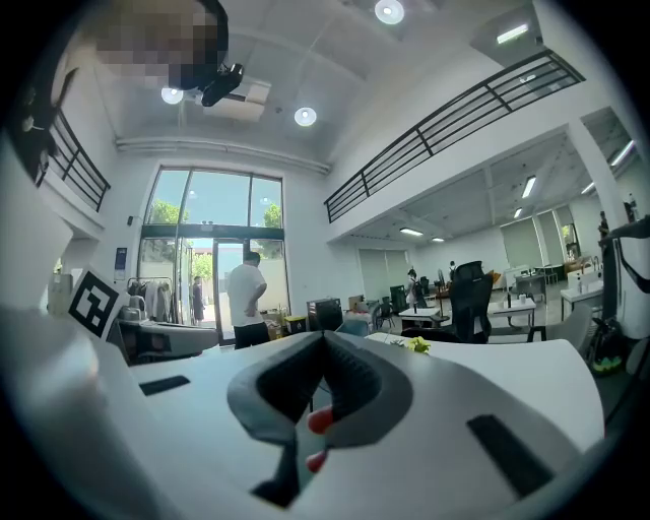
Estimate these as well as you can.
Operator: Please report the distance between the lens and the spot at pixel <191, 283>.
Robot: About 2.83 m.
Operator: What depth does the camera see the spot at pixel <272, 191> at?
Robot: About 3.86 m.
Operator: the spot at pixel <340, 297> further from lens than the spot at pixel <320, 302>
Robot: Yes.
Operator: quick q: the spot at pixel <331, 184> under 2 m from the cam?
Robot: No.
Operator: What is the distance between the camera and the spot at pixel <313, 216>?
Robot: About 4.07 m.
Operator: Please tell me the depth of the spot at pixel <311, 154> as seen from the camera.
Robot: About 4.15 m.
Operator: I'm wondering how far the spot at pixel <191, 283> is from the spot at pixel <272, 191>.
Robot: About 3.08 m.
